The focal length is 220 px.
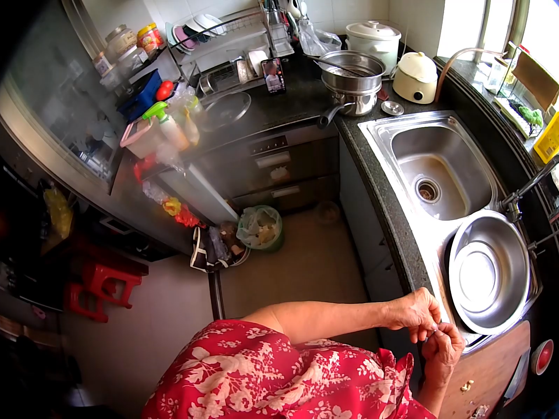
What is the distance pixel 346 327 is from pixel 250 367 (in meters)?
0.201

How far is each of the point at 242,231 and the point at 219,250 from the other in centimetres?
20.8

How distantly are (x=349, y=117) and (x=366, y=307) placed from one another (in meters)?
0.614

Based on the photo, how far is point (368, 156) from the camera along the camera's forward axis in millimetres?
575

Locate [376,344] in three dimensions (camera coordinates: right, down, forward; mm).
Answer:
(538, 783, 956)

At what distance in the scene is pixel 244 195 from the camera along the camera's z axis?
1.120 metres

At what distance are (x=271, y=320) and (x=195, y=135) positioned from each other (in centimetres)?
73.5

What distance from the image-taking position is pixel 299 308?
1.007 feet

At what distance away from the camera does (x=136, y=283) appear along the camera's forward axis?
145.6cm

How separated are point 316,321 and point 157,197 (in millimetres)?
963

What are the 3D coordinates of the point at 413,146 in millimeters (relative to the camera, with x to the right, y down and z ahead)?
(534, -259, 713)

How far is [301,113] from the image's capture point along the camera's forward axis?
72.6cm

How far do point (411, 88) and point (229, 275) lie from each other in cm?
144.1

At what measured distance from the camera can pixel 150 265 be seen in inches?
60.01

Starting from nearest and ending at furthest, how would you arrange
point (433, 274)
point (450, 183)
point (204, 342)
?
point (204, 342), point (433, 274), point (450, 183)

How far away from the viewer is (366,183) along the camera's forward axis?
54.6cm

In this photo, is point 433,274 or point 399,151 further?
point 399,151

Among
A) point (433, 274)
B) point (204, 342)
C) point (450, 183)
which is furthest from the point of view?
point (450, 183)

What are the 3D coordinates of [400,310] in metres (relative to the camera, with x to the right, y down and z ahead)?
(0.175, 0.151, 0.254)

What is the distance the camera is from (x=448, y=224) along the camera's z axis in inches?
17.63

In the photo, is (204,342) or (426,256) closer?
(204,342)

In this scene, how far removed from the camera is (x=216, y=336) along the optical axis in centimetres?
19.5
